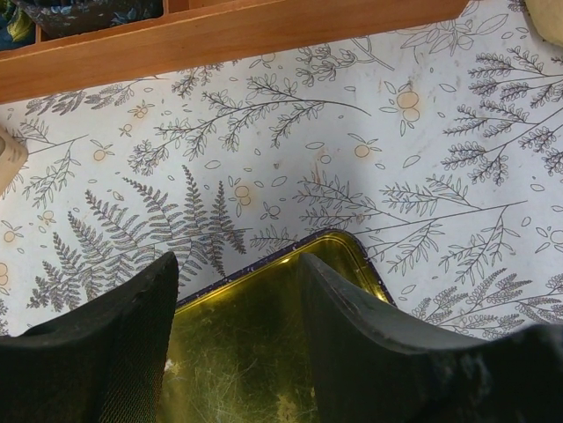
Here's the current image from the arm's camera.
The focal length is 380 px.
Q: Which side of the fingers is the yellow tray at (x=260, y=352) on, and how far over, in m?
A: right: 0.013
